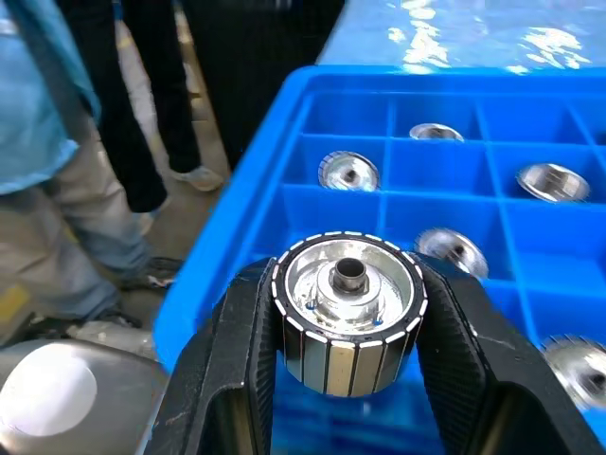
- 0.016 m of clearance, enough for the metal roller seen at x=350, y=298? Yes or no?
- No.
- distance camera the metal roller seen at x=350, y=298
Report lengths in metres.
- About 0.080 m from the camera.
